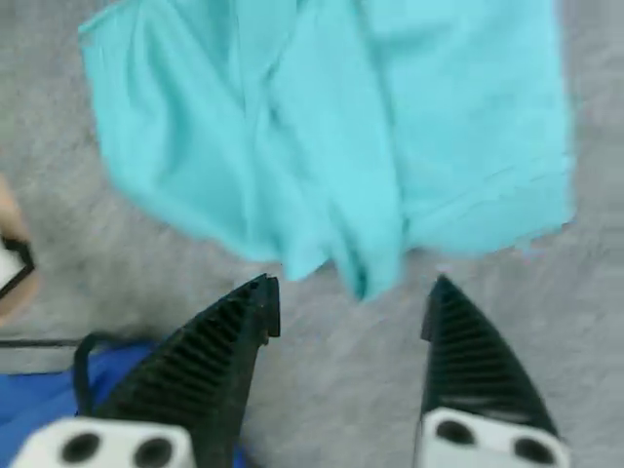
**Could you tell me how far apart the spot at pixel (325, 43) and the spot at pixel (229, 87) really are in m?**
0.043 m

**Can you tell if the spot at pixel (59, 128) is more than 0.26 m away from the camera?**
no

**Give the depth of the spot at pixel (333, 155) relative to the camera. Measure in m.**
0.197 m

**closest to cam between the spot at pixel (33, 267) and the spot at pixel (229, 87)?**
the spot at pixel (229, 87)

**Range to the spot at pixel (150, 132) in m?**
0.198 m

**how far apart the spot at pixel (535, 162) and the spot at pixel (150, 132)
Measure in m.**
0.169 m

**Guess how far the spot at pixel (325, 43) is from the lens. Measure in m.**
0.177 m

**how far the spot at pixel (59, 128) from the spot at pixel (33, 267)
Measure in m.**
0.081 m

